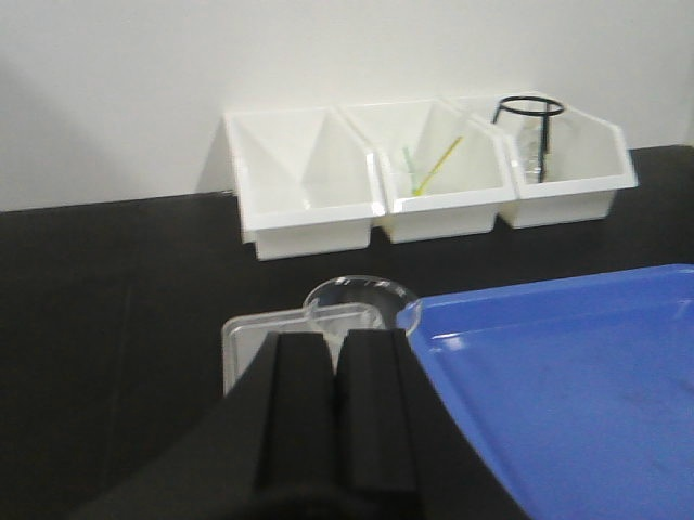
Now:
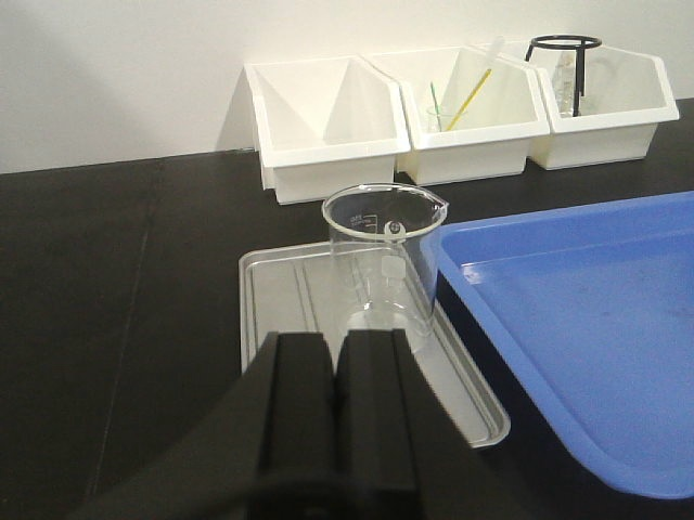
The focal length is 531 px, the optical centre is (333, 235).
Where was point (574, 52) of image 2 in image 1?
[539, 117]
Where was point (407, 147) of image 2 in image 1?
[382, 212]
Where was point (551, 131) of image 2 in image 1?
[517, 197]
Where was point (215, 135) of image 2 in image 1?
[195, 177]
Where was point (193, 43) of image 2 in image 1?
[177, 93]
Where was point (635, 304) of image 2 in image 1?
[589, 384]
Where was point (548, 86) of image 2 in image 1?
[514, 153]
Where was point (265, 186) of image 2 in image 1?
[245, 240]
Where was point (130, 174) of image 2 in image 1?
[111, 220]
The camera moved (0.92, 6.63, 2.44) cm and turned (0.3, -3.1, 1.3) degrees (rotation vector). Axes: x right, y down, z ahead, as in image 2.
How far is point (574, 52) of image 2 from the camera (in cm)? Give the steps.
In image 1: (539, 117)
Lens distortion: small
Without the rotation = (539, 117) rotated by (-0.3, 3.1, -1.3) degrees = (570, 112)
Parallax in y = 112 - 52 = 60 px
Pixels from centre = 112 - 235 = -123 px
Depth = (focal length * move down - pixels from centre * move ahead) / parallax = (531 * 6.63 - (-123) * 2.44) / 60 = (3520.53 - (-300.12)) / 60 = 3820.65 / 60 = 63.7 cm
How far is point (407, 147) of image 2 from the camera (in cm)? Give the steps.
In image 1: (382, 212)
Lens distortion: small
Without the rotation = (382, 212) rotated by (-0.3, 3.1, -1.3) degrees = (411, 213)
Parallax in y = 213 - 147 = 66 px
Pixels from centre = 213 - 235 = -22 px
Depth = (focal length * move down - pixels from centre * move ahead) / parallax = (531 * 6.63 - (-22) * 2.44) / 66 = (3520.53 - (-53.68)) / 66 = 3574.21 / 66 = 54.2 cm
